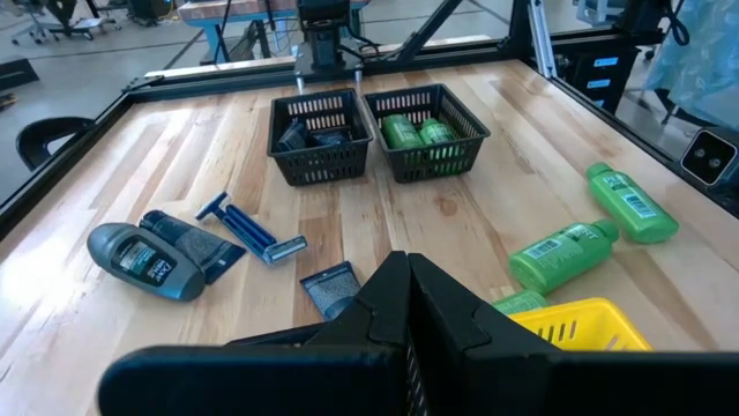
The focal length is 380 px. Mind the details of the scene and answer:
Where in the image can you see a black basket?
(427, 132)

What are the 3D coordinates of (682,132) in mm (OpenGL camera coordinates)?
(1746, 441, -2073)

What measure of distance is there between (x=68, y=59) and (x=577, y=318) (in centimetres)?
555.9

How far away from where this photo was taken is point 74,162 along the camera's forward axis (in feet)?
1.698

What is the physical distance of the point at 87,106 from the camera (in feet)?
9.739

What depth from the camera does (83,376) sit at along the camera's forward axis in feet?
0.870

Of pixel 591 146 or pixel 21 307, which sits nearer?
pixel 21 307

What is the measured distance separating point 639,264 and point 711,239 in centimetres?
7.7

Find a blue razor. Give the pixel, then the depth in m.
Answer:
(248, 231), 0.361 m

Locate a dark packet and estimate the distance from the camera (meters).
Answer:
(330, 287), 0.295 meters

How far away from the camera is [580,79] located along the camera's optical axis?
73.7 centimetres

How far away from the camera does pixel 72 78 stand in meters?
3.600

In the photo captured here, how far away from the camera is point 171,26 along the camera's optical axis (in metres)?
5.088

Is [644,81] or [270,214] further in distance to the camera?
[644,81]

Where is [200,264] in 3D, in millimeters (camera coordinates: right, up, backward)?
(-153, -47, -333)

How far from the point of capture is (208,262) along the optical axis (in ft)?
1.105

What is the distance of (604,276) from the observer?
298mm

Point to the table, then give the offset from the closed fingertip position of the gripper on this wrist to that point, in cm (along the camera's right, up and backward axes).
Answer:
(508, 214), offset (12.4, 1.6, -25.7)

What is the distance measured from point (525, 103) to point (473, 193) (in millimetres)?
249

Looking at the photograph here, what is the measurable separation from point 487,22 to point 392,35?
98.5 cm

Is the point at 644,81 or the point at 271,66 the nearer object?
the point at 271,66
